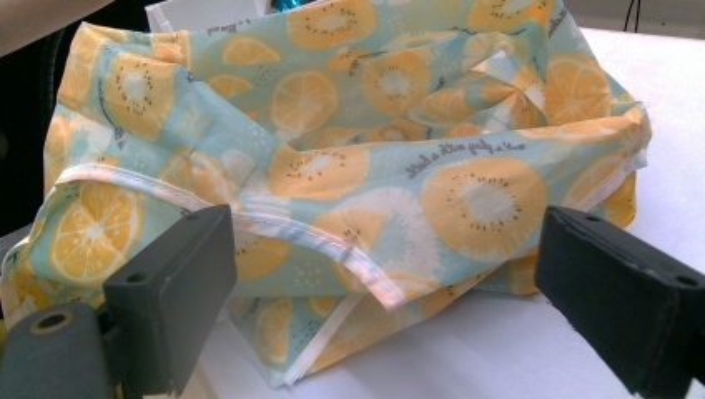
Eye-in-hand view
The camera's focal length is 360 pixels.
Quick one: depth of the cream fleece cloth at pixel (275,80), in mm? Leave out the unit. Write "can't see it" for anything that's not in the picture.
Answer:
can't see it
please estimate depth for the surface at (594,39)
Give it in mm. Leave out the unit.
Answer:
388
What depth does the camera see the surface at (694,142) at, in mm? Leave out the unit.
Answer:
246
